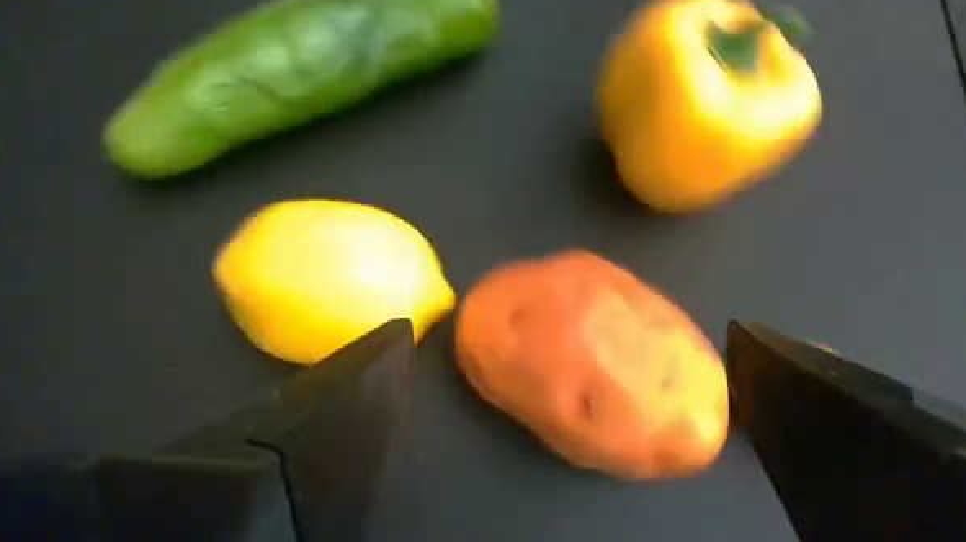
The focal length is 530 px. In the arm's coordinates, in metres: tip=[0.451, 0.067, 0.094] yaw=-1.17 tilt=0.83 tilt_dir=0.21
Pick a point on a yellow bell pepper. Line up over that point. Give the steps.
Yellow bell pepper: at (708, 93)
Spot straight below the gripper: (526, 387)
Offset right in the picture ≈ 0.056 m
Offset up in the picture ≈ 0.093 m
Picture right, in the arm's axes = (cos(yaw), sin(yaw)) = (cos(-1.17), sin(-1.17)) = (0.390, -0.921)
Picture up, in the arm's axes = (-sin(yaw), cos(yaw)) = (0.921, 0.390)
Move = offset right · picture right + offset up · picture up = 0.056 · (0.390, -0.921) + 0.093 · (0.921, 0.390) = (0.107, -0.015) m
Goal = tip + move = (0.451, 0.067) + (0.107, -0.015) = (0.558, 0.052) m
Length of the move = √(0.107² + (-0.015)²) = 0.108 m
Lined up to begin with (within 0.02 m)? 0.108 ≥ 0.02, so no
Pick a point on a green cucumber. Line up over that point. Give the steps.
Green cucumber: at (298, 49)
Spot straight below the gripper: (526, 387)
Offset right in the picture ≈ -0.083 m
Offset up in the picture ≈ 0.115 m
Picture right, in the arm's axes = (cos(yaw), sin(yaw)) = (cos(-1.17), sin(-1.17)) = (0.390, -0.921)
Picture up, in the arm's axes = (-sin(yaw), cos(yaw)) = (0.921, 0.390)
Move = offset right · picture right + offset up · picture up = -0.083 · (0.390, -0.921) + 0.115 · (0.921, 0.390) = (0.074, 0.121) m
Goal = tip + move = (0.451, 0.067) + (0.074, 0.121) = (0.525, 0.188) m
Length of the move = √(0.074² + 0.121²) = 0.142 m
Lined up to begin with (within 0.02 m)? 0.142 ≥ 0.02, so no
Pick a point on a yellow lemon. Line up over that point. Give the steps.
Yellow lemon: at (330, 276)
Spot straight below the gripper: (526, 387)
Offset right in the picture ≈ -0.057 m
Offset up in the picture ≈ 0.029 m
Picture right, in the arm's axes = (cos(yaw), sin(yaw)) = (cos(-1.17), sin(-1.17)) = (0.390, -0.921)
Picture up, in the arm's axes = (-sin(yaw), cos(yaw)) = (0.921, 0.390)
Move = offset right · picture right + offset up · picture up = -0.057 · (0.390, -0.921) + 0.029 · (0.921, 0.390) = (0.004, 0.064) m
Goal = tip + move = (0.451, 0.067) + (0.004, 0.064) = (0.455, 0.131) m
Length of the move = √(0.004² + 0.064²) = 0.064 m
Lined up to begin with (within 0.02 m)? 0.064 ≥ 0.02, so no
